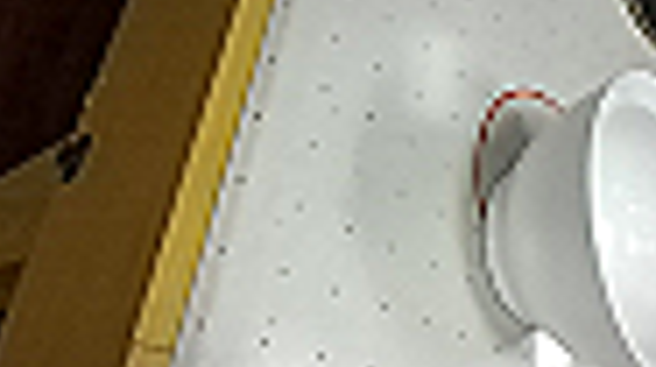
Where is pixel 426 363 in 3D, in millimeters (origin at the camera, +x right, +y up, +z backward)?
(43, -78, -276)

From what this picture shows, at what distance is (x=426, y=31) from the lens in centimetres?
31.5

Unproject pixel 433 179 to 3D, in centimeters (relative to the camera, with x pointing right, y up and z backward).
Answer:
(5.0, 0.2, -29.9)

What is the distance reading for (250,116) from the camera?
0.244 meters

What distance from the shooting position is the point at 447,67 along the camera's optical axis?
321 millimetres

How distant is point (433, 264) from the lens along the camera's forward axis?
0.290 metres

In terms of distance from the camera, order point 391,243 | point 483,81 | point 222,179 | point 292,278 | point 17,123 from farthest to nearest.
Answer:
1. point 17,123
2. point 483,81
3. point 391,243
4. point 292,278
5. point 222,179

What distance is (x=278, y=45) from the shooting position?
258 mm

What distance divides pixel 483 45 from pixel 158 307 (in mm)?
230

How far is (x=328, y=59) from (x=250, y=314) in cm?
11.0

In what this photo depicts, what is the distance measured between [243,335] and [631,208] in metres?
0.231

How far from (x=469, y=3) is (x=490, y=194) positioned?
0.105m

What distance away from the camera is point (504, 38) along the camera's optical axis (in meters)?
0.357

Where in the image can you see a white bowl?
[617,250]

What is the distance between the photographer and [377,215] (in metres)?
0.274

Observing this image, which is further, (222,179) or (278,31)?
(278,31)

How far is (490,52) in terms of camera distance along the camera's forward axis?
1.133 feet

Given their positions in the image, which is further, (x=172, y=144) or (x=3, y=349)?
(x=3, y=349)
